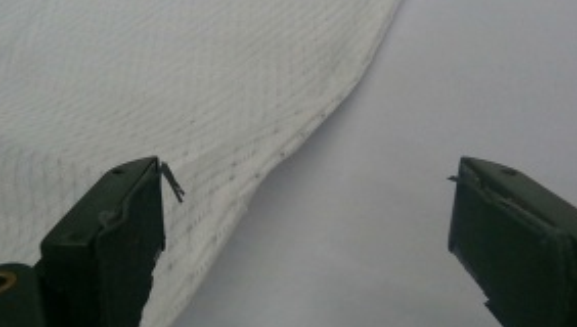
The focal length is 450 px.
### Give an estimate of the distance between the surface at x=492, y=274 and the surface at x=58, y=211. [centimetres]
~17.2 cm

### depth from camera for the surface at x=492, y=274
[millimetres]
~86 mm

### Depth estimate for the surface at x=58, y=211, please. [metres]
~0.188 m

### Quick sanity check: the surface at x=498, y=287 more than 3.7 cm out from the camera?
yes

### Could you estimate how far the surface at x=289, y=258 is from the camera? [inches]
~6.6 in

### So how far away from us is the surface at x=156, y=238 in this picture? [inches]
~3.5 in

